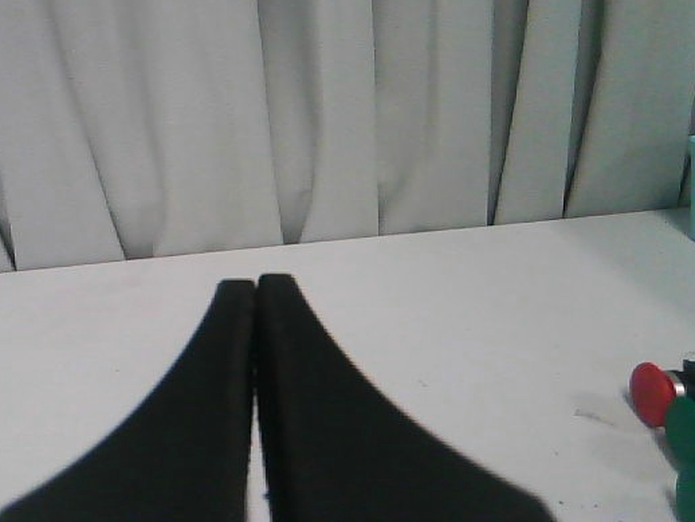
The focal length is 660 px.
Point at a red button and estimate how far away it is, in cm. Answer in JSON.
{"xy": [652, 391], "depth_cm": 39.7}
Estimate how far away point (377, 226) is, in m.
0.679
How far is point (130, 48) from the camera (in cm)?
59.3
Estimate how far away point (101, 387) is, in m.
0.480
